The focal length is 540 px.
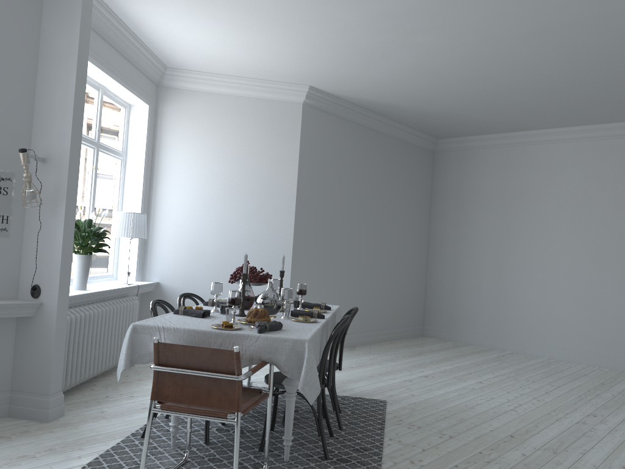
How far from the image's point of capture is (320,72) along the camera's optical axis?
6.13 meters

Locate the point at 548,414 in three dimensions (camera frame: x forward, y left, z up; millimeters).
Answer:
(4867, -2121, -1622)

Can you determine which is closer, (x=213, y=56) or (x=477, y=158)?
(x=213, y=56)

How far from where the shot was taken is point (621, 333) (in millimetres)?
7297

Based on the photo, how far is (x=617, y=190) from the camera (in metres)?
7.45

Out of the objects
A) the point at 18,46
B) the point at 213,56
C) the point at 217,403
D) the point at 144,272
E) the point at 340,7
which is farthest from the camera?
the point at 144,272

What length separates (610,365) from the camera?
734cm

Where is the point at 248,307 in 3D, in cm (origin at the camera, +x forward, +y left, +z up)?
(414, 49, -56)

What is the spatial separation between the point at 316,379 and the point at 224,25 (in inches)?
138

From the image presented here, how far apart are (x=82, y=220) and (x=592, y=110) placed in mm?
6162

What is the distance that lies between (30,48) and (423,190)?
652 centimetres

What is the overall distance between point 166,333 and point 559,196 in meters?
6.68

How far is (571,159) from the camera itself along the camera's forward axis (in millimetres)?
7860

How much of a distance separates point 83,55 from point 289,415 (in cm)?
294

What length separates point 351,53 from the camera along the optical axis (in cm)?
549

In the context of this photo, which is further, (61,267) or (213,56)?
(213,56)

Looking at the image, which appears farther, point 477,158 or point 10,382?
point 477,158

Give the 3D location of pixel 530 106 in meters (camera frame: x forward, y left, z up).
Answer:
(6.90, -2.78, 1.63)

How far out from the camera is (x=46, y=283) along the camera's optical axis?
387cm

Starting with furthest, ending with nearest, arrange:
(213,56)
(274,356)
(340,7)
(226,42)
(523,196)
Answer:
(523,196) → (213,56) → (226,42) → (340,7) → (274,356)

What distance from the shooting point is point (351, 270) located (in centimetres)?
765

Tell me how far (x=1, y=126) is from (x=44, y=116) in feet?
0.95

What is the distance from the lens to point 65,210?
3.86 meters
